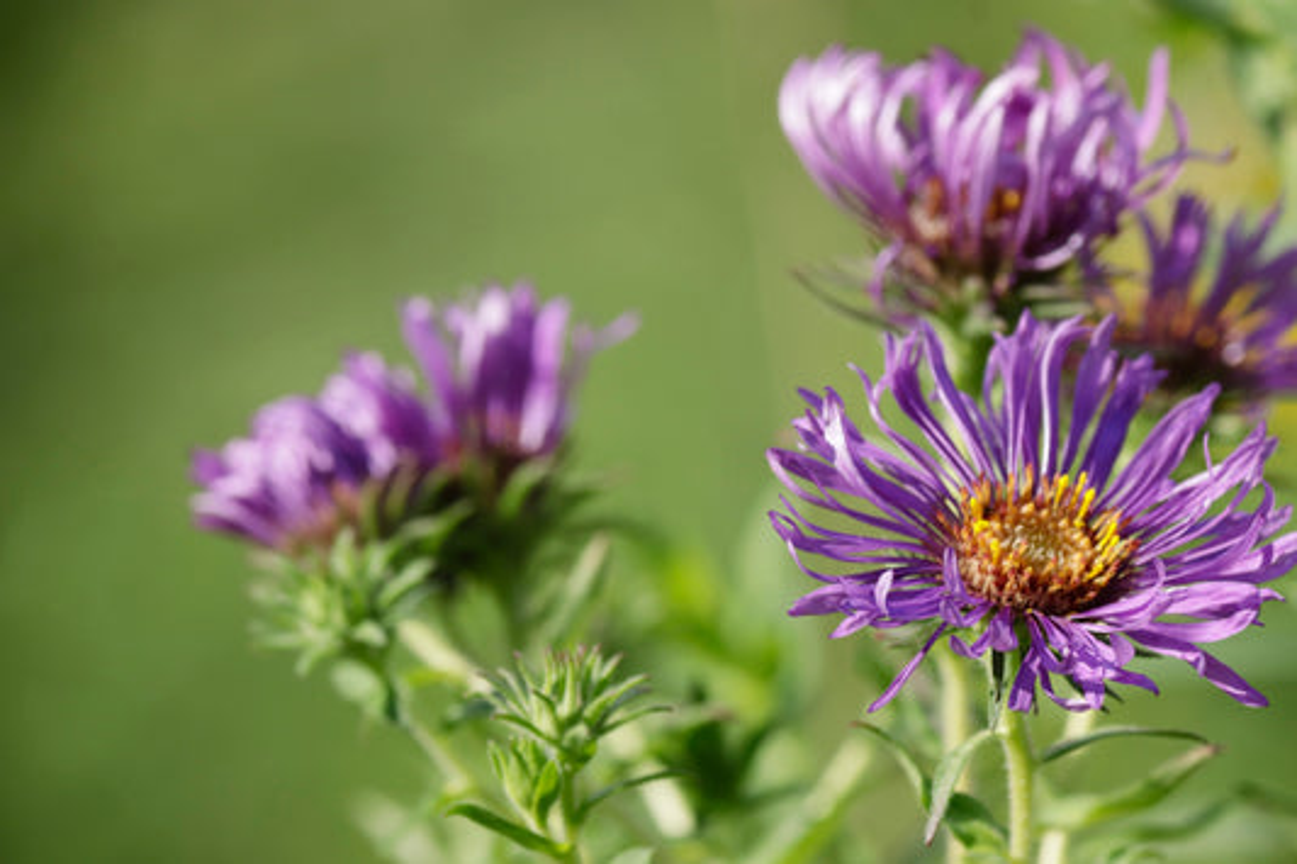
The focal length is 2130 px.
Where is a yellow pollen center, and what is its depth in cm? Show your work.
Position in the image: (1040, 543)
Opposite edges: (947, 526), (1130, 558)
Size in pixels = √((1130 − 947)² + (558 − 526)²) = 186 px
Physical size ≈ 1.4 cm
Depth = focal length × physical size / size in pixels = 2130 × 1.4 / 186 = 16.0 cm
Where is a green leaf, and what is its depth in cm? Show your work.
Position in the image: (1130, 794)
Opposite edges: (1050, 826), (1217, 753)
Size in pixels = √((1217 − 1050)² + (826 − 753)²) = 182 px
Physical size ≈ 1.4 cm
Depth = focal length × physical size / size in pixels = 2130 × 1.4 / 182 = 16.4 cm
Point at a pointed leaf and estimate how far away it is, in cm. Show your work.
Position in the image: (1113, 733)
Opposite edges: (1042, 753), (1205, 738)
Size in pixels = √((1205 − 1042)² + (753 − 738)²) = 164 px
Physical size ≈ 1.2 cm
Depth = focal length × physical size / size in pixels = 2130 × 1.2 / 164 = 15.6 cm
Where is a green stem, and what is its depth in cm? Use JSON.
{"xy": [439, 755], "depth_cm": 18.0}
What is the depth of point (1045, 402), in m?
0.165
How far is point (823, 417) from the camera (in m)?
0.156
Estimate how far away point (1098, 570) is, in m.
0.163
